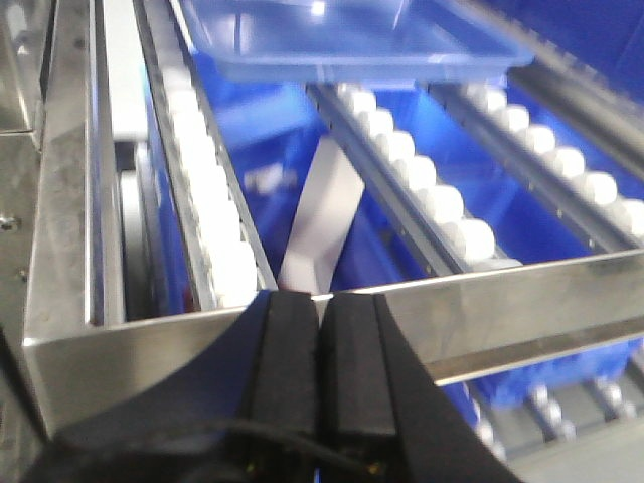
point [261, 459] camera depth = 0.066m.
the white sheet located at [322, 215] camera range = 0.861m.
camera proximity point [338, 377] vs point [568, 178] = Point [338, 377].
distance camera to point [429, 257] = 0.322m.
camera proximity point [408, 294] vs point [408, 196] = Point [408, 294].
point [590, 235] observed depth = 0.382m.
